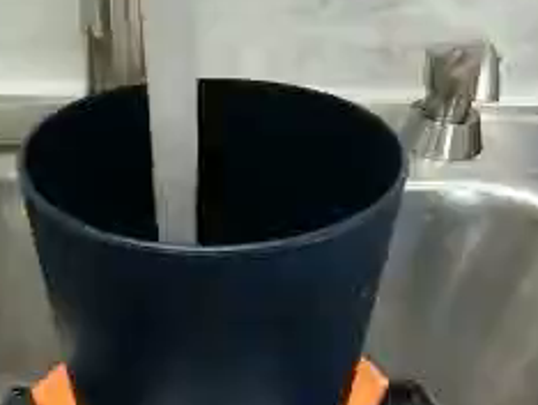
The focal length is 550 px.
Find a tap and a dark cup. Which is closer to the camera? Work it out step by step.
Tap: pixel (444, 125), depth ≈ 32.6 cm
Dark cup: pixel (214, 350), depth ≈ 8.6 cm
Depths: 8.6 < 32.6
Closer: dark cup
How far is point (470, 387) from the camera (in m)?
0.362
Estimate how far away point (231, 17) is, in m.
0.375
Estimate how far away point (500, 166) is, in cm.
32.6
